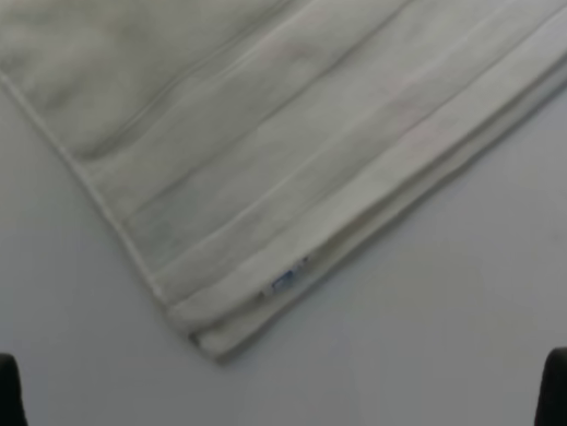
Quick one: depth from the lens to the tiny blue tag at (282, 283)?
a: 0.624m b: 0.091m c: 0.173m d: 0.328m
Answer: d: 0.328m
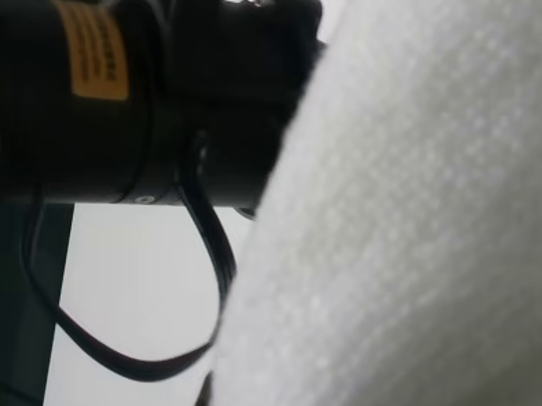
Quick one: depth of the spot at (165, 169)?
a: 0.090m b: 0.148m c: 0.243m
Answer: c: 0.243m
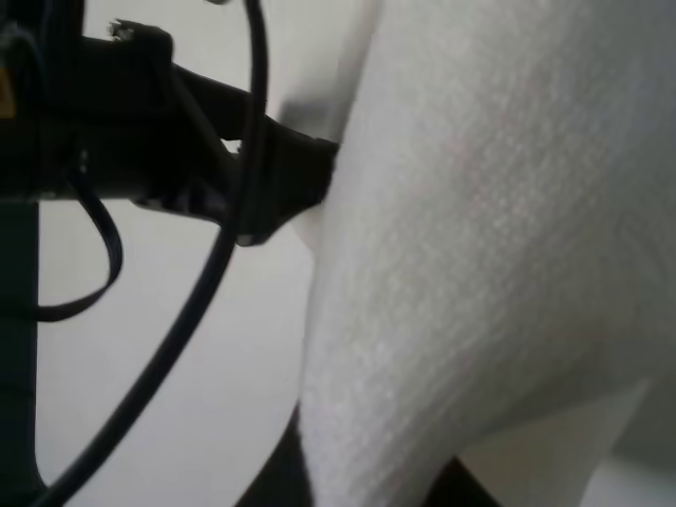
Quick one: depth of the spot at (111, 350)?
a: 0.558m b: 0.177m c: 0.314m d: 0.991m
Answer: a: 0.558m
